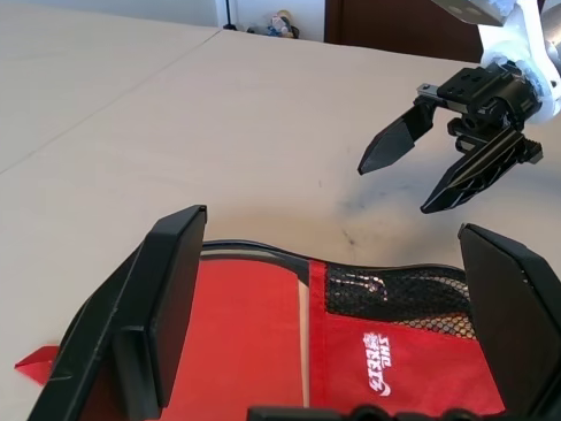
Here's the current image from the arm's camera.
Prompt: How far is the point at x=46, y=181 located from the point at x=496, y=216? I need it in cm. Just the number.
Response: 41.8

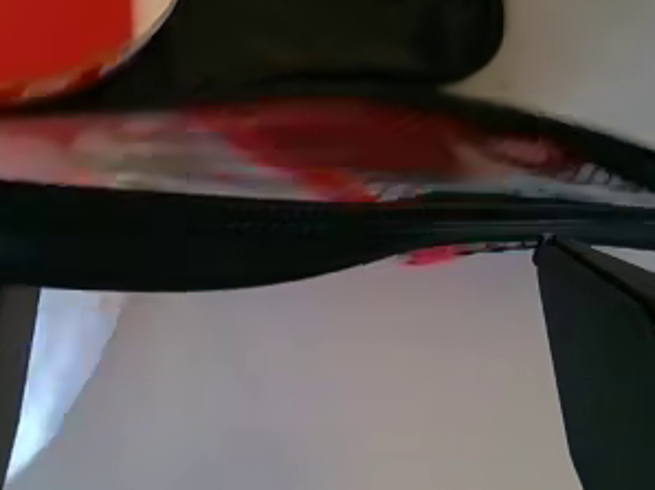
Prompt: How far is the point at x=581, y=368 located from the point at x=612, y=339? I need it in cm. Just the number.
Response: 0.9

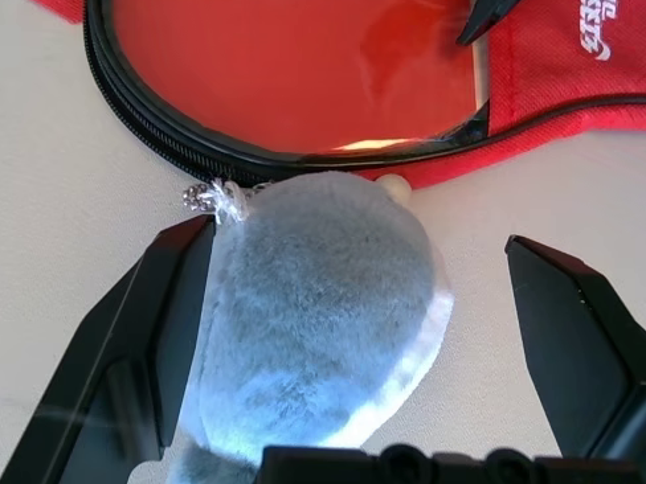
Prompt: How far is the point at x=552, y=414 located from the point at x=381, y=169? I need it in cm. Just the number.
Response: 10.9

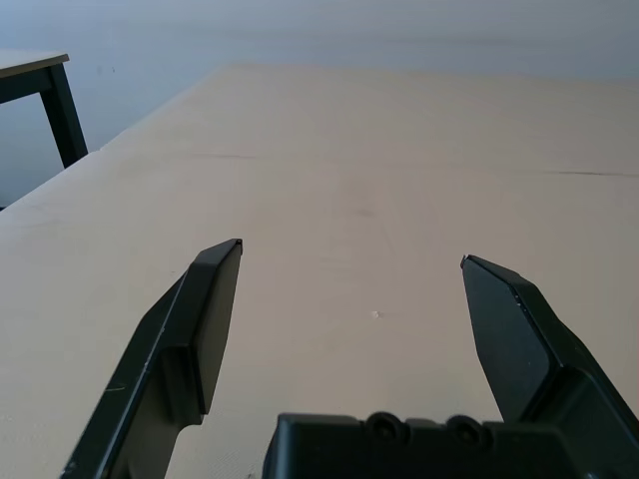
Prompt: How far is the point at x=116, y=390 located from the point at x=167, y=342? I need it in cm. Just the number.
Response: 1.3

